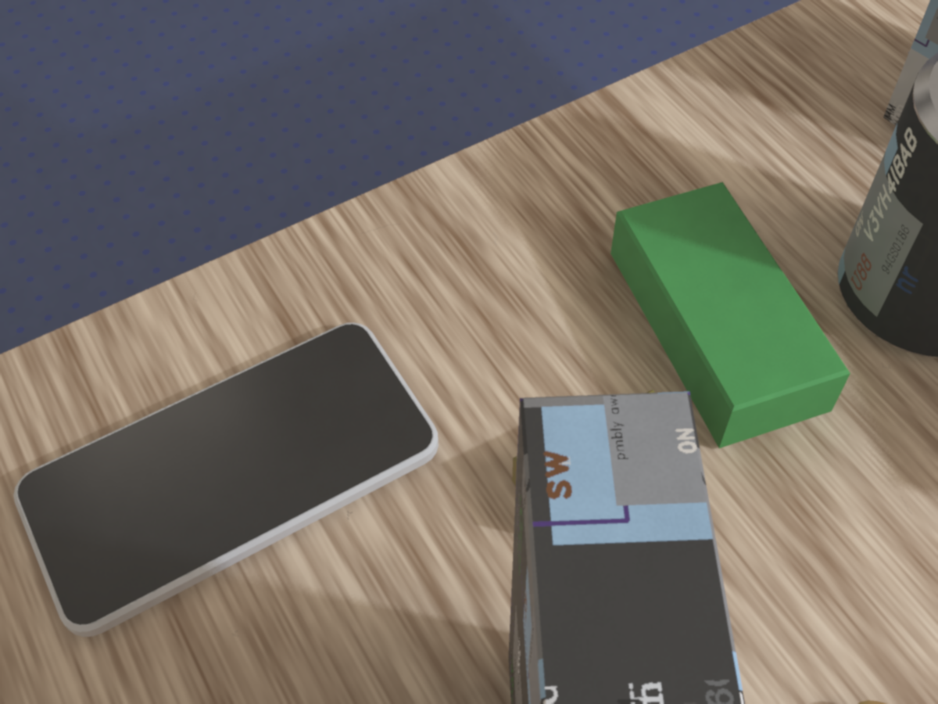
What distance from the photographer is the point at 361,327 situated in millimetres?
450

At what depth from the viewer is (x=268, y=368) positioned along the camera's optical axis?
17.31 inches

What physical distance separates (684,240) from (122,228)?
99.6 cm

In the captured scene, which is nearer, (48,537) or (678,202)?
(48,537)

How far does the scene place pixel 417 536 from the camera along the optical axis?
40.5 cm

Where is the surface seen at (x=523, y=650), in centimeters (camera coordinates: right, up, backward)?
(1.3, -7.3, -26.4)

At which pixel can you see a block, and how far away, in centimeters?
(726, 314), 42.4 centimeters

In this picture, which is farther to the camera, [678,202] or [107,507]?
[678,202]

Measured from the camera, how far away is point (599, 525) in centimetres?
21.9

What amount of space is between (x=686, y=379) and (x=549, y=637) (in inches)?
9.61

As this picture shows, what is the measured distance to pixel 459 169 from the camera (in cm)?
51.2

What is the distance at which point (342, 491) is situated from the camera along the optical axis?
407 millimetres

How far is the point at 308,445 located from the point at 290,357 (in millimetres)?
43

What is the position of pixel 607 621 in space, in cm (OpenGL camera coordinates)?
(2.7, -5.2, -20.8)

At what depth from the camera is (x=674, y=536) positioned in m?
0.217

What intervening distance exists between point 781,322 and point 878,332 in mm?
53

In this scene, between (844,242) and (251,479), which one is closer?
(251,479)

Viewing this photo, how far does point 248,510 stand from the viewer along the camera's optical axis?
1.323 ft
